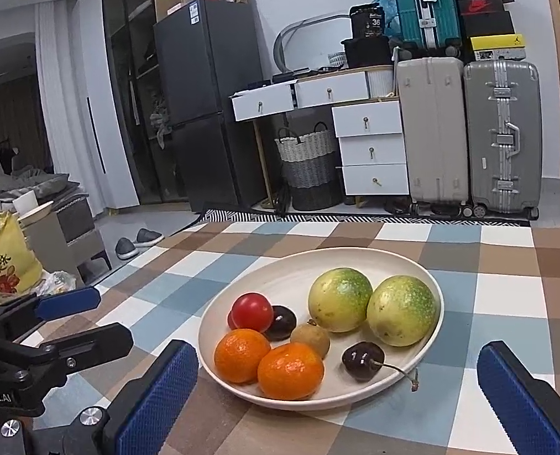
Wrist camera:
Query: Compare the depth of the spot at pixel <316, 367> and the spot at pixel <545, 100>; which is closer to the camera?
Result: The spot at pixel <316, 367>
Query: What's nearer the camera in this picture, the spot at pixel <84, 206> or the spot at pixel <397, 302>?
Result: The spot at pixel <397, 302>
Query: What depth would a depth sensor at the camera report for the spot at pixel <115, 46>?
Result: 2.74 m
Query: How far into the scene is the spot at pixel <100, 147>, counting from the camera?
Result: 3.25 m
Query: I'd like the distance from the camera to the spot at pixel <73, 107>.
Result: 3.17 m
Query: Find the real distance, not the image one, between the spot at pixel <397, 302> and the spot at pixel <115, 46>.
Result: 3.58 m
